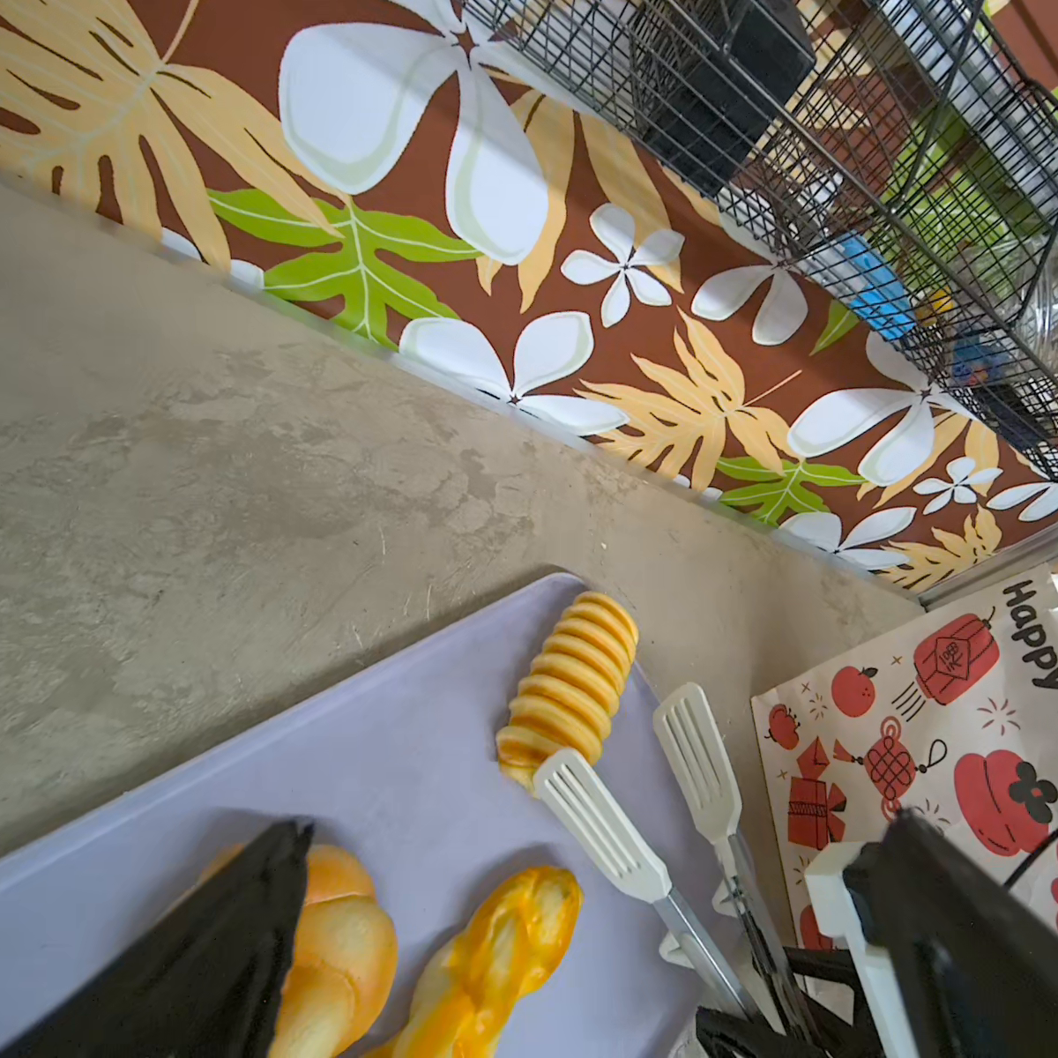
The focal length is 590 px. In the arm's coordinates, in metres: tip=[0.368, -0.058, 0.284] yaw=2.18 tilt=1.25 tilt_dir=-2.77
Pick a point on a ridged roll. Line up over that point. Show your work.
Ridged roll: pixel (567, 699)
Where the gripper would land: (260, 985)
Error right in the picture ≈ 0.127 m
Error up in the picture ≈ 0.142 m
Picture right, in the arm's axes = (cos(yaw), sin(yaw)) = (cos(2.18), sin(2.18)) = (-0.572, 0.820)
Picture up, in the arm's axes = (-sin(yaw), cos(yaw)) = (-0.820, -0.572)
Move = error right · picture right + error up · picture up = 0.127 · (-0.572, 0.820) + 0.142 · (-0.820, -0.572) = (-0.189, 0.023) m
Target = tip + move = (0.368, -0.058) + (-0.189, 0.023) = (0.179, -0.035) m
Length of the move = √((-0.189)² + 0.023²) = 0.190 m
Lined up to begin with (within 0.02 m)? 0.190 ≥ 0.02, so no
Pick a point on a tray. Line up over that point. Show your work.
Tray: pixel (373, 758)
Where the gripper would land: (260, 985)
Error right in the picture ≈ 0.025 m
Error up in the picture ≈ 0.096 m
Picture right, in the arm's axes = (cos(yaw), sin(yaw)) = (cos(2.18), sin(2.18)) = (-0.572, 0.820)
Picture up, in the arm's axes = (-sin(yaw), cos(yaw)) = (-0.820, -0.572)
Move = error right · picture right + error up · picture up = 0.025 · (-0.572, 0.820) + 0.096 · (-0.820, -0.572) = (-0.093, -0.034) m
Target = tip + move = (0.368, -0.058) + (-0.093, -0.034) = (0.275, -0.092) m
Length of the move = √((-0.093)² + (-0.034)²) = 0.099 m
Lined up to begin with (within 0.02 m)? 0.099 ≥ 0.02, so no
